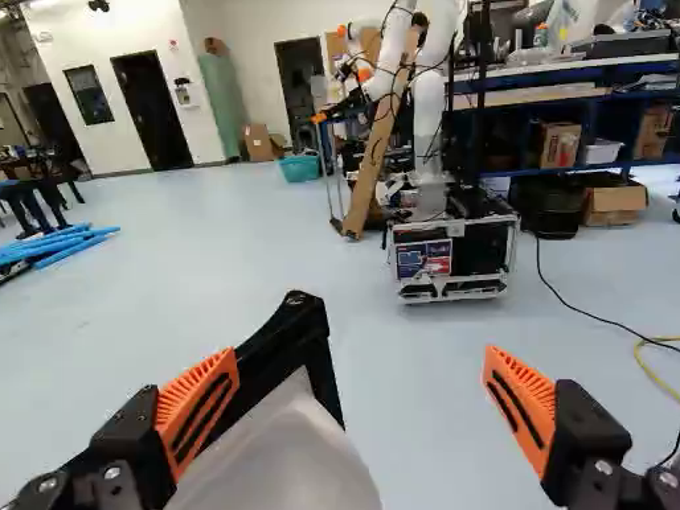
Question: What depth would a depth sensor at the camera report for the spot at pixel column 275, row 82? Roughly is fine.
Answer: 6.7 m

Question: I'm checking: the spot at pixel column 638, row 291 further than 0.8 m from the camera?
Answer: Yes

Question: Hey, which is nearer the camera, the spot at pixel column 524, row 75 or the spot at pixel column 400, row 259?
Answer: The spot at pixel column 400, row 259

Question: What's the length of the vector from the spot at pixel column 248, row 181 to the spot at pixel column 275, row 82? Roughly is fine.
Answer: 2.9 m

Question: Find the depth of the spot at pixel column 564, row 165. Roughly is fine.
Answer: 2.0 m

Question: If you measured from the camera, would the spot at pixel column 248, row 181 or the spot at pixel column 454, row 1 be closer?
Answer: The spot at pixel column 454, row 1

